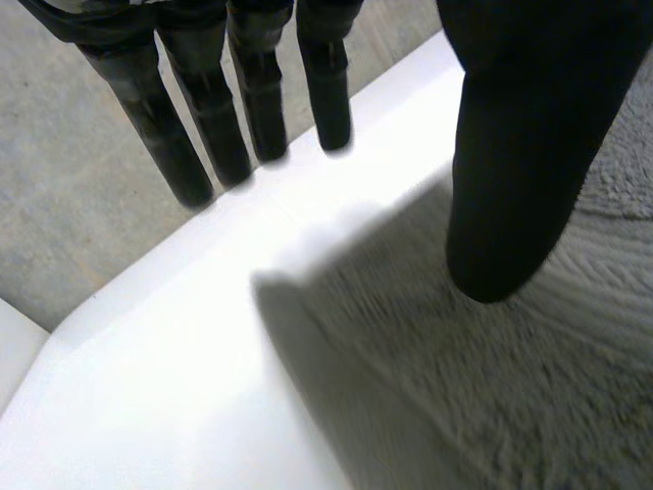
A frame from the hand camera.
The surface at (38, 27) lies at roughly 41.1 cm from the camera.
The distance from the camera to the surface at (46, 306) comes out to 50.5 cm.
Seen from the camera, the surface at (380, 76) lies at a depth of 53.2 cm.
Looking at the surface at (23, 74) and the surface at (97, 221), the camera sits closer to the surface at (23, 74).
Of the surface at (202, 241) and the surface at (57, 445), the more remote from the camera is the surface at (202, 241).
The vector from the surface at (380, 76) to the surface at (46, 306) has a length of 52.6 cm.
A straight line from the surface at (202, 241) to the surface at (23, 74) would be 26.4 cm long.
